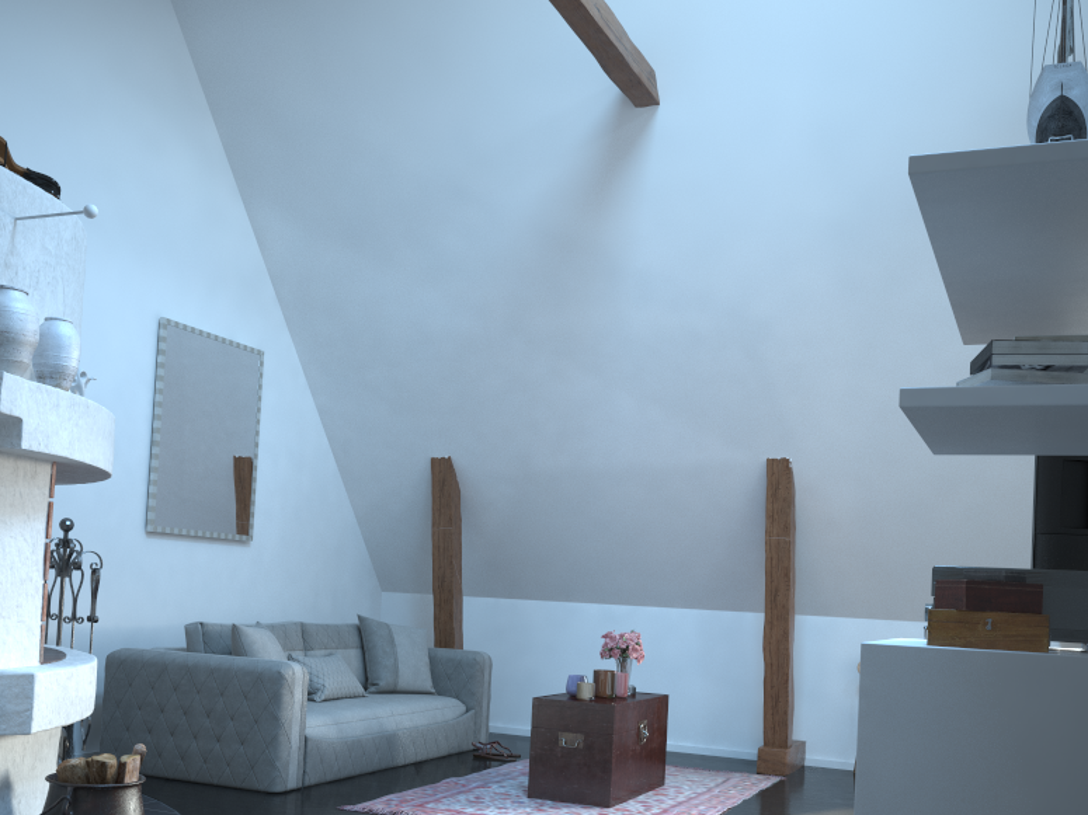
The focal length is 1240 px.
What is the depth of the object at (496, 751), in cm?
742.8
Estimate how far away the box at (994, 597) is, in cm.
310.3
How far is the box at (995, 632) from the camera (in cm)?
310.4
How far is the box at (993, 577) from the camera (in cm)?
311.4
